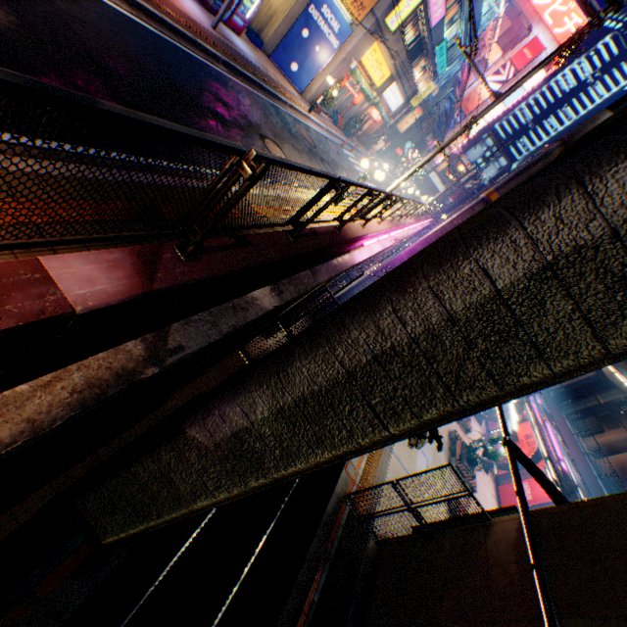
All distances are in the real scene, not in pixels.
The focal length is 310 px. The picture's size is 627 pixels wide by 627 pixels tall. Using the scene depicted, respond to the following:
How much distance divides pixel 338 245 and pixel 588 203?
578cm

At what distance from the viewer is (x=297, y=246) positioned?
554cm

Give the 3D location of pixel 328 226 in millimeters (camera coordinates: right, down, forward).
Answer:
(359, -2052, 7418)

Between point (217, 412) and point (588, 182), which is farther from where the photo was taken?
point (217, 412)

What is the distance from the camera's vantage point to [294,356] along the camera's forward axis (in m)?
3.62

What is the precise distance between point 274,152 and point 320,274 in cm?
630

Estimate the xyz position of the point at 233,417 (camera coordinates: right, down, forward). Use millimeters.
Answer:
(-1064, 1390, 4176)

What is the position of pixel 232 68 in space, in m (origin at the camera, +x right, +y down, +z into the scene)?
(-3.18, -9.67, 12.35)

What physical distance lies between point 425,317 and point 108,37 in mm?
9138

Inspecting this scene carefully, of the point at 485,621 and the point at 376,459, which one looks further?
the point at 376,459

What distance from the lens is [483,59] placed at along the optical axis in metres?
53.9

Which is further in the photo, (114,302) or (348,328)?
(348,328)

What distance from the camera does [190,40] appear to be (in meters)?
10.4

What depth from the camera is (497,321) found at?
8.57 ft

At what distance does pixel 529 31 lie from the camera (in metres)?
49.2

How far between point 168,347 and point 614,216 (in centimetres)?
406

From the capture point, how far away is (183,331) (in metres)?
3.77

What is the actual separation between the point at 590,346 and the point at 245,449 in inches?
154

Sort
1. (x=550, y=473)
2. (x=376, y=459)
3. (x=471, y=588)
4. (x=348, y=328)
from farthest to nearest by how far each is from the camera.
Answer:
(x=376, y=459), (x=550, y=473), (x=471, y=588), (x=348, y=328)

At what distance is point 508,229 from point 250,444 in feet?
12.5

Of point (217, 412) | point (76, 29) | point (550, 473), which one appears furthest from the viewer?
point (550, 473)

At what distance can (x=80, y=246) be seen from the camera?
362 centimetres

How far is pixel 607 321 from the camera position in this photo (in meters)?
2.33
